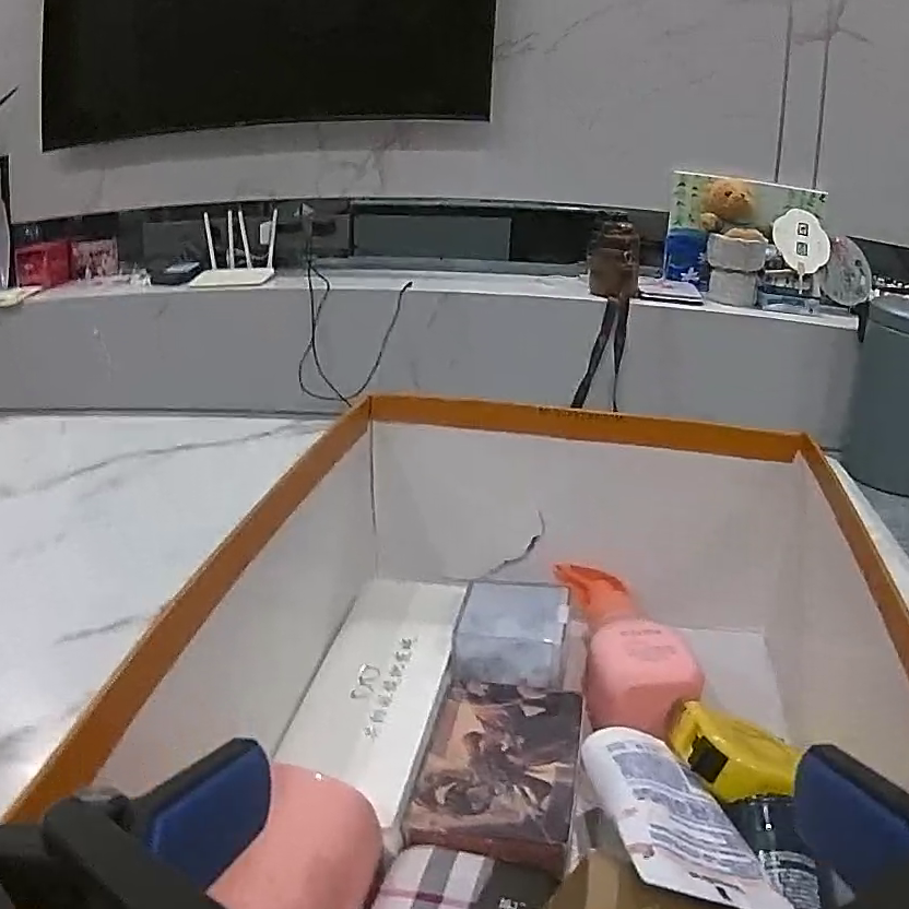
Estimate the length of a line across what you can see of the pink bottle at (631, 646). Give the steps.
Real size ≈ 4.2 cm
Edges: (587, 657), (680, 635)
Apparent size = √((680 − 587)² + (657 − 635)²) = 96 px
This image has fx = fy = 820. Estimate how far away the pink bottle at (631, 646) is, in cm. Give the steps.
Distance from the camera = focal length × real size ÷ apparent size = 820 × 4.2 ÷ 96 = 35.9 cm
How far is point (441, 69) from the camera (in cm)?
165.6
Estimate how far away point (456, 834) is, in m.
0.271
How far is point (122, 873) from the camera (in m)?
0.067
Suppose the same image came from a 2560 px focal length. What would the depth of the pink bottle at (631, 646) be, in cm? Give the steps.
Distance from the camera = focal length × real size ÷ apparent size = 2560 × 4.2 ÷ 96 = 112.0 cm
